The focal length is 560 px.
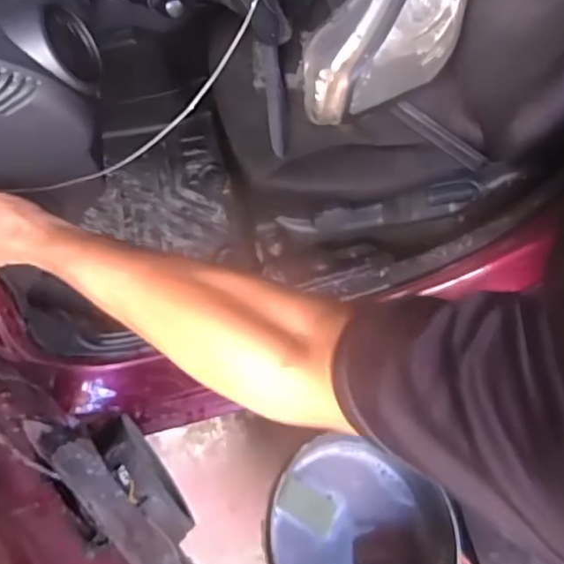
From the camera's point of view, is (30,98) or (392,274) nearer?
(30,98)

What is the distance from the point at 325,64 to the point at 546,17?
37.5cm

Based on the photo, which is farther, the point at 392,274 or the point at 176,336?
the point at 392,274

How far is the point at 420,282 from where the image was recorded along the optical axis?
1021mm

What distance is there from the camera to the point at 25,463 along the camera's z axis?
49.2 centimetres

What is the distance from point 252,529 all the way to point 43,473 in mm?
831

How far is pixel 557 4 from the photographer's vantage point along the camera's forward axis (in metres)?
0.824

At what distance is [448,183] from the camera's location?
0.979m

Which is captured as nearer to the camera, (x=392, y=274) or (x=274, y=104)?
(x=274, y=104)

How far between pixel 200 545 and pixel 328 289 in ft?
1.838

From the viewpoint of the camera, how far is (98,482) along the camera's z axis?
0.578 m

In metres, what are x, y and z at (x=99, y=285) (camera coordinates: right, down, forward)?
(-0.134, -0.002, 0.422)

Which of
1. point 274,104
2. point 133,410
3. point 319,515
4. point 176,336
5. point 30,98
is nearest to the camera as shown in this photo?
point 176,336

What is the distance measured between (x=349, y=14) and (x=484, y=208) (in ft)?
1.584

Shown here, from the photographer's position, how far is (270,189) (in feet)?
2.879

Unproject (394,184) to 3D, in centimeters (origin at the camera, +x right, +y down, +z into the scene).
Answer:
(18.8, -16.6, 90.8)

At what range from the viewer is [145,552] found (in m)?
0.579

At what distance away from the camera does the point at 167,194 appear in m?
1.180

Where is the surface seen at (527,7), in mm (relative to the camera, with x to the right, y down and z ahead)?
(415, -460, 853)

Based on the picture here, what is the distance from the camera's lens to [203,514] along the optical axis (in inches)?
48.72

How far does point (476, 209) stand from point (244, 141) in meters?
0.495

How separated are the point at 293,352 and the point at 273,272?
67.7 cm

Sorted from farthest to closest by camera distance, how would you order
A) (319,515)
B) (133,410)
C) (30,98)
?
(319,515)
(133,410)
(30,98)
